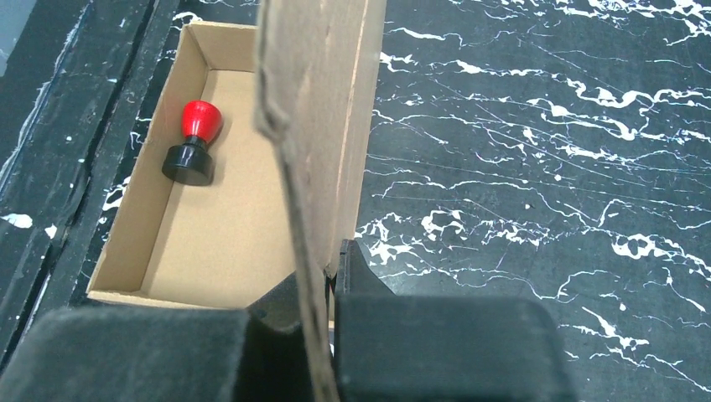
(1) i need the depth for pixel (680, 371)
Answer in centimetres. Leave out the unit.
Solution: 32.5
(2) Camera distance of pixel (419, 140)? Answer in centimetres. Leave out the unit.
Solution: 38.2
(3) How far away does pixel (653, 276) sit from the point where this was shot? Answer in centimetres. Leave out the unit.
Solution: 34.9
(4) Checking: how far is pixel (685, 214) from my camera right now? Answer in centimetres. Leave out the unit.
Solution: 36.9
(5) Give me the depth of pixel (459, 278). Answer in centimetres. Leave out the unit.
Solution: 34.2
